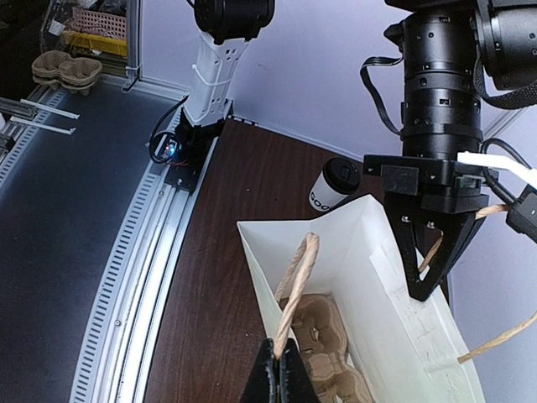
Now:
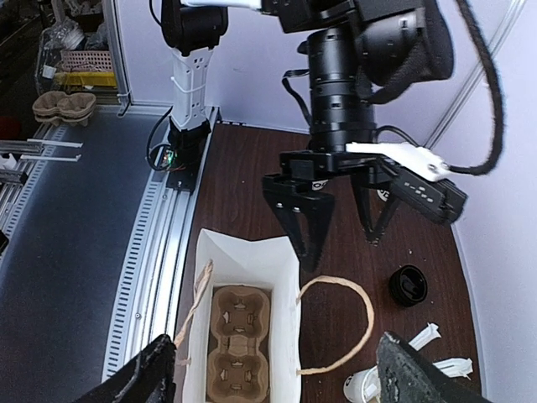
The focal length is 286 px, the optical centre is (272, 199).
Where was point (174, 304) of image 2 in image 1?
[158, 316]
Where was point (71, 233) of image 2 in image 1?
[54, 217]
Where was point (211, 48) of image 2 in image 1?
[247, 39]
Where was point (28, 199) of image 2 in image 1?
[11, 168]
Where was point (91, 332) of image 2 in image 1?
[64, 333]
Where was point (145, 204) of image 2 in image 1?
[139, 198]
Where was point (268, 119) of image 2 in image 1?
[283, 123]
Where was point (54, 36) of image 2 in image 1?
out of view
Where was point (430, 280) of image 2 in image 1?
hidden
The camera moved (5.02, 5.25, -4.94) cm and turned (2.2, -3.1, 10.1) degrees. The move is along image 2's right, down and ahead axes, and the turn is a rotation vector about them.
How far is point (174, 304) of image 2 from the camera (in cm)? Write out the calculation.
Same point in image 1: (158, 316)
Lens distortion: too large to triangulate
Estimated depth ≈ 49.7 cm
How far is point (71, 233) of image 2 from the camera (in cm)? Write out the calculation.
Same point in image 1: (54, 217)
Lens distortion: too large to triangulate
Estimated depth ≈ 52.8 cm
